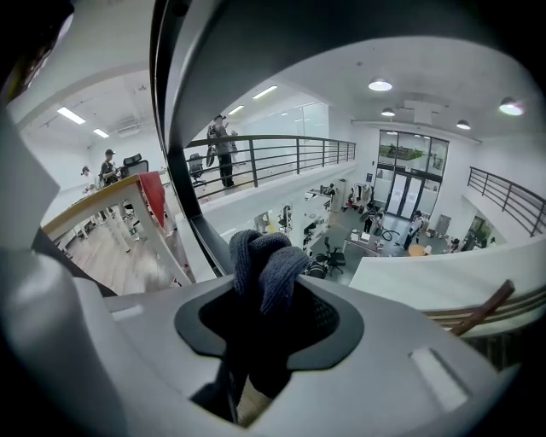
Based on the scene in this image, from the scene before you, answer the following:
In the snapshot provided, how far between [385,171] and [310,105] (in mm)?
4584

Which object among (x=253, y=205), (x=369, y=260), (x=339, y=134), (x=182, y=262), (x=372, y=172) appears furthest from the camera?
(x=372, y=172)

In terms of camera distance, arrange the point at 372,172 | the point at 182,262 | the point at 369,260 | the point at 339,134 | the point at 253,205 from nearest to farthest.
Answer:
the point at 182,262, the point at 369,260, the point at 253,205, the point at 339,134, the point at 372,172

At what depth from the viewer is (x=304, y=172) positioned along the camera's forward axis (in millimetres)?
2910

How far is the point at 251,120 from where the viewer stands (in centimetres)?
538.2

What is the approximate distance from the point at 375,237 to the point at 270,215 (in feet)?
14.189

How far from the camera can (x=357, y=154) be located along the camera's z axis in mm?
5164

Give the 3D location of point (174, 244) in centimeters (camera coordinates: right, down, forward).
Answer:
(-94.0, 26.9, 105.2)

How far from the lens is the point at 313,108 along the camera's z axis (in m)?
3.414

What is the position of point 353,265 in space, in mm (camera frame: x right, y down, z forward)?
(2408, 1438, 3328)

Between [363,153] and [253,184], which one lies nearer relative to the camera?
[253,184]

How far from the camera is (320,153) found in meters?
3.394

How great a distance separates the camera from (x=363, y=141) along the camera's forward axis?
4745 millimetres

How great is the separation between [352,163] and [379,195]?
236.7cm

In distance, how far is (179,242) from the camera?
3.484ft

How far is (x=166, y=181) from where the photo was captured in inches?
190.03

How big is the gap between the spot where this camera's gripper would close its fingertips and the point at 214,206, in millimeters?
1659

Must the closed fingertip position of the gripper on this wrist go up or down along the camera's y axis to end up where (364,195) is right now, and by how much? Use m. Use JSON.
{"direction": "up", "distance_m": 1.107}

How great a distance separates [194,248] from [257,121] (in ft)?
20.832

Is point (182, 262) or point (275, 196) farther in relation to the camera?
point (275, 196)

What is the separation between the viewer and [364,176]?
5.380 metres

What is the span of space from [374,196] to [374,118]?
12.211 feet

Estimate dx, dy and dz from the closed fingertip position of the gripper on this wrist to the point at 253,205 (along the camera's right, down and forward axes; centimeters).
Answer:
(-27.6, -22.5, 183.6)

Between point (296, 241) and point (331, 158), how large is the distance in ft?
9.773

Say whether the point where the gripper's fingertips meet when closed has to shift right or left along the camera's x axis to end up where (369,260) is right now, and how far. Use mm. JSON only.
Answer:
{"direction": "right", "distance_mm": 1229}

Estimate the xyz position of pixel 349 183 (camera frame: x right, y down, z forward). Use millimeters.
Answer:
(3980, -1689, 5997)

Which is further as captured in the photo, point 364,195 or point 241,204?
point 364,195
